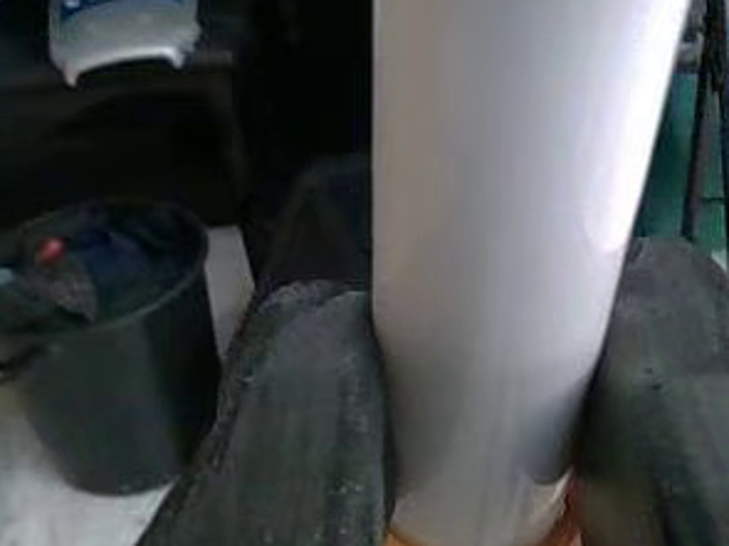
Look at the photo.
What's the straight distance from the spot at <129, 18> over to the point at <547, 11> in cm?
108.5 centimeters
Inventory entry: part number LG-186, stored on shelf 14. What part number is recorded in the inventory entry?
The recorded part number is LG-186.
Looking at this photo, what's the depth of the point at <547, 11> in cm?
6.2 centimeters
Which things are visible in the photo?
Pale cylinder, dark gripper fingers, black bin, white object
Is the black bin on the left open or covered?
The black bin is open at the top.
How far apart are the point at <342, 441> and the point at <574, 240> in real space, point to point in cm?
2.2 centimeters
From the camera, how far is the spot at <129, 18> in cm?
108.2 centimeters
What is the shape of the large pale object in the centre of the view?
Roughly cylindrical
